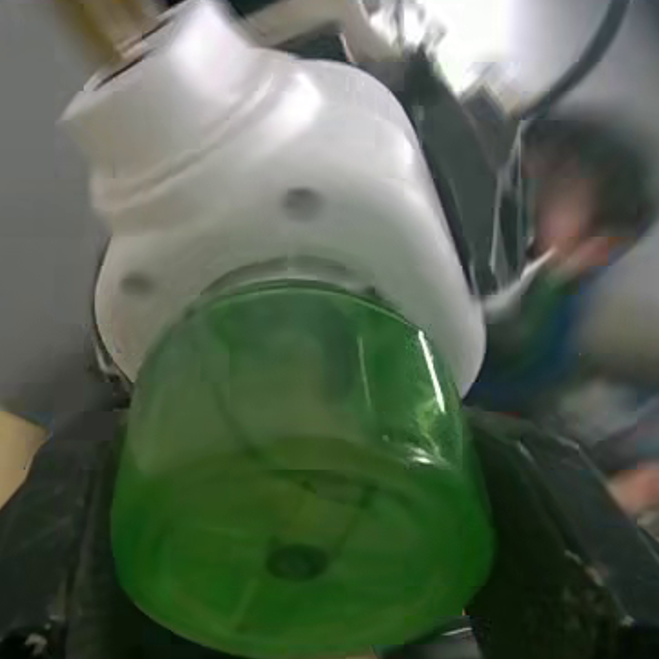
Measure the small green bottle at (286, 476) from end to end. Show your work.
Physical span: about 4.4 cm
Edge pixels: (242, 290), (329, 655)
Span in the image = sqrt((329 - 242)^2 + (655 - 290)^2) = 375 px
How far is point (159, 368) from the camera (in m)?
0.083
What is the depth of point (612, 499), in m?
0.070
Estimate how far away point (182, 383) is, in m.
0.078
